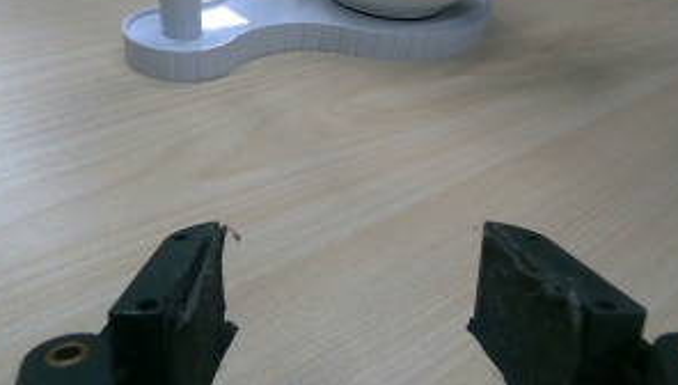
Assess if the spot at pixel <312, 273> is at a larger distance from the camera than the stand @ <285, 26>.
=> No
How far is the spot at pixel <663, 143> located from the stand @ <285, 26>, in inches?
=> About 7.9 inches
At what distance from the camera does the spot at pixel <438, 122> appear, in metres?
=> About 0.240 metres
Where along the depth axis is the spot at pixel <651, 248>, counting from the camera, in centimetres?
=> About 19.0 centimetres
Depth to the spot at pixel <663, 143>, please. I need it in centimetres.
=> About 25.5 centimetres
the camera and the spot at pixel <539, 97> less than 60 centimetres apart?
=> Yes
